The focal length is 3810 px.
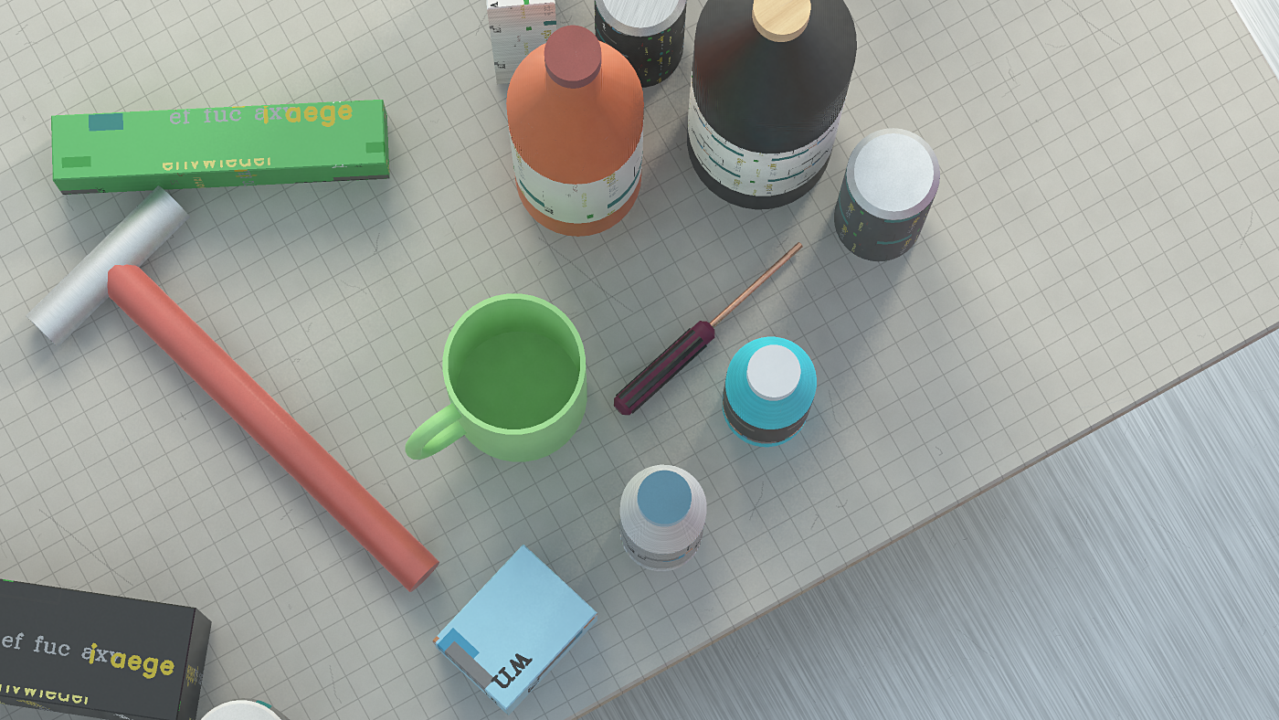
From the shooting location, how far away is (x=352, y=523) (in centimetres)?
222.6

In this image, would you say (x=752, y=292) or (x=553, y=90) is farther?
(x=752, y=292)

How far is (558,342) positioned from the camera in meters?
2.252

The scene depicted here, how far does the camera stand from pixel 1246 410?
298.2 centimetres

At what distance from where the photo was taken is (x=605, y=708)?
294.1 cm

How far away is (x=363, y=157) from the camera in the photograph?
7.354 ft

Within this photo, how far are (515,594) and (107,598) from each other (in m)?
0.233

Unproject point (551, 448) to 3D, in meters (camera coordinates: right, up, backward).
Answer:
(-0.052, -0.052, -2.235)

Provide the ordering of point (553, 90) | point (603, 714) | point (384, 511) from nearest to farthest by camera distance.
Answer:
point (553, 90) → point (384, 511) → point (603, 714)

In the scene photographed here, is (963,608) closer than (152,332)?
No

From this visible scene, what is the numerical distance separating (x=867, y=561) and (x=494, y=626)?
0.813 m

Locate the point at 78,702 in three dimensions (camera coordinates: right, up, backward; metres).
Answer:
(-0.316, -0.193, -2.145)

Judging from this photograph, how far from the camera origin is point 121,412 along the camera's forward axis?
88.95 inches

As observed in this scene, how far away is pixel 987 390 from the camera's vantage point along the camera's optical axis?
2265 mm

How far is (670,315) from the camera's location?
7.450 ft

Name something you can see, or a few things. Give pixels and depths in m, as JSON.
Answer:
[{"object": "can", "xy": [644, 34], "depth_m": 2.164}, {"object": "bottle", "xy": [576, 132], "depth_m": 2.065}]

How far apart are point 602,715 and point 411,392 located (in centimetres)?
73.3

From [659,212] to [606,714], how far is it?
0.754m
